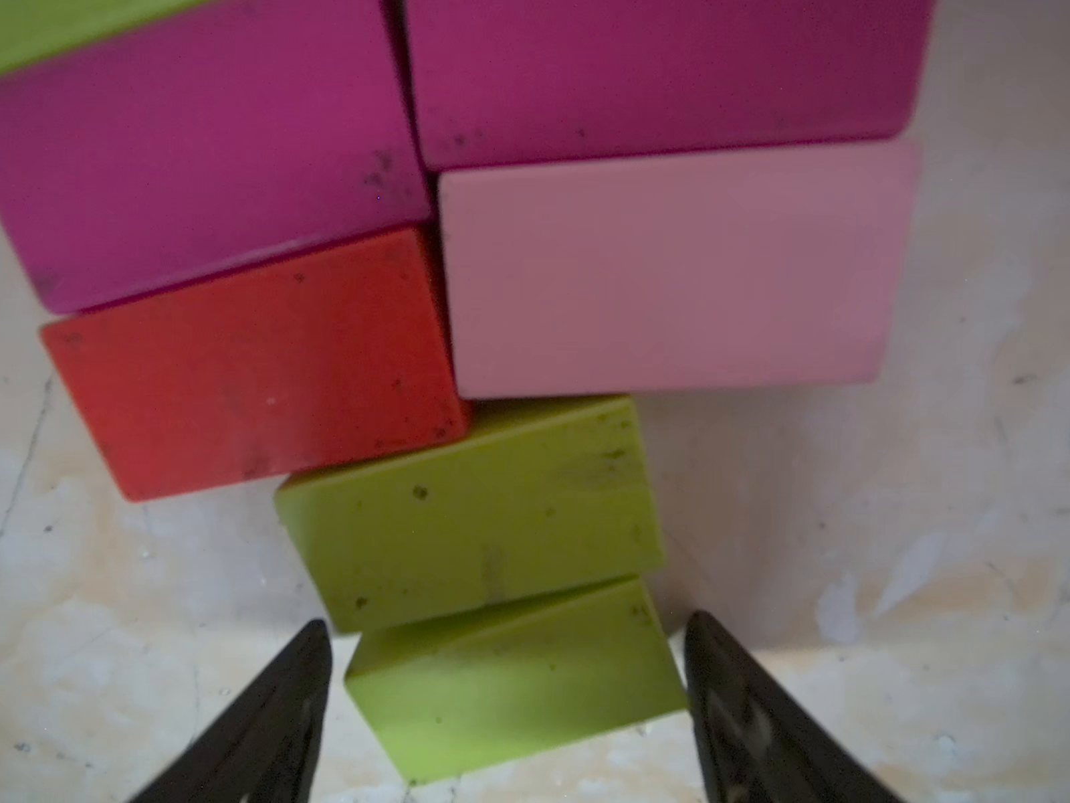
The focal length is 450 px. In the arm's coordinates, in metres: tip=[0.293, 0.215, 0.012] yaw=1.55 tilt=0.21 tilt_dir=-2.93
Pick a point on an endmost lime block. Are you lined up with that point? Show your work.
Endmost lime block: pixel (511, 684)
Where the gripper would land: (496, 653)
Gap right in the picture: about 0.003 m
Gap up in the picture: about 0.004 m
Picture right, in the arm's axes = (cos(yaw), sin(yaw)) = (cos(1.55), sin(1.55)) = (0.021, 1.000)
Picture up, in the arm's axes = (-sin(yaw), cos(yaw)) = (-1.000, 0.021)
Move = gap right * picture right + gap up * picture up = 0.003 * (0.021, 1.000) + 0.004 * (-1.000, 0.021) = (-0.004, 0.003) m
New position = tip + move = (0.293, 0.215) + (-0.004, 0.003) = (0.289, 0.218) m
Distance to move = sqrt((-0.004)^2 + 0.003^2) = 0.005 m
Lined up (within 0.02 m)? 0.005 < 0.02, so yes
